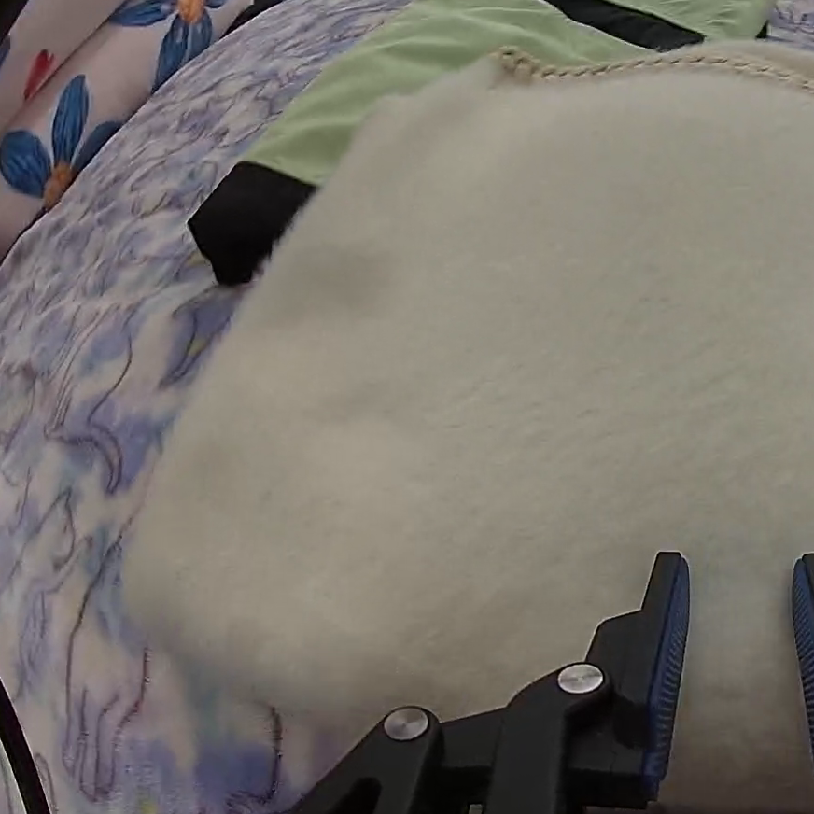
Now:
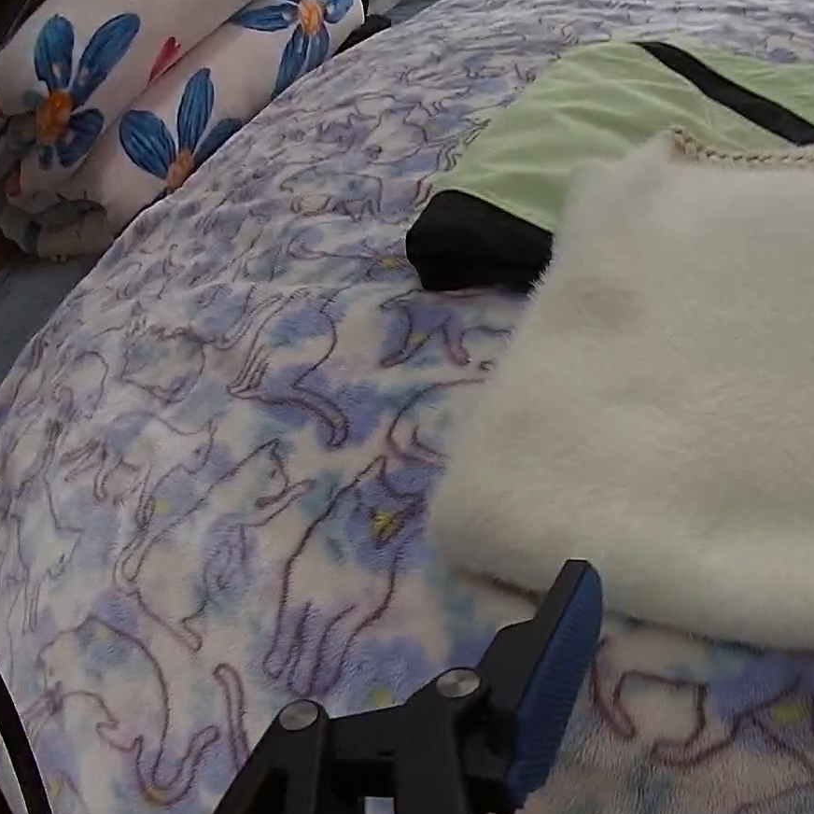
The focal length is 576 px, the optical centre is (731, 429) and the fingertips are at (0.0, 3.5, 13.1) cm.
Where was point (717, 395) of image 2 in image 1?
[472, 396]
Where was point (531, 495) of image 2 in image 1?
[213, 569]
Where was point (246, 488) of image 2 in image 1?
[47, 548]
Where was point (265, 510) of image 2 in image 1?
[59, 573]
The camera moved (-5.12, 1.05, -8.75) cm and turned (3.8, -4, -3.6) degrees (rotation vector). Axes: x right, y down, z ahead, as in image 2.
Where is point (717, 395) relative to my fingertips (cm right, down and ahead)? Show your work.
Match in image 1: (472, 396)
Lens distortion: noticeable, but triangulation still works here
Corrected for the turn = (472, 396) rotated by (-3.8, 4, 3.6) degrees = (521, 420)
Parallax in x = 521 - 717 = -196 px
Pixels from centre = 521 - 731 = -210 px
Depth = (focal length * move right - pixels from centre * move ahead) / parallax = (576 * (-5.12) - (-210) * (-8.75)) / (-196) = (-2949.12 - 1837.5) / (-196) = -4786.62 / (-196) = 24.4 cm
Right of the camera = (x - centre x) * depth / focal length = (717 - 731) * 24.4 / 576 = -0.6 cm
Down from the camera = (y - centre y) * depth / focal length = (395 - 429) * 24.4 / 576 = -1.4 cm
Offset = (right, down, depth) - fingertips = (-0.6, -1.4, 24.4) - (0.0, 3.5, 13.1) = (-0.6, -4.9, 11.3) cm
Is that point where the fingertips would close? no
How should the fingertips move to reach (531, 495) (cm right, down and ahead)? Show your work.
Match in image 1: (213, 569)
Lens distortion: too large to triangulate
Depth: about 19.4 cm
Right of the camera: about -7.0 cm
Down from the camera: about 2.3 cm
Offset = (right, down, depth) - fingertips = (-7.0, 2.3, 19.4) - (0.0, 3.5, 13.1) = (-7.0, -1.2, 6.3) cm
Is that point where the fingertips would close? no
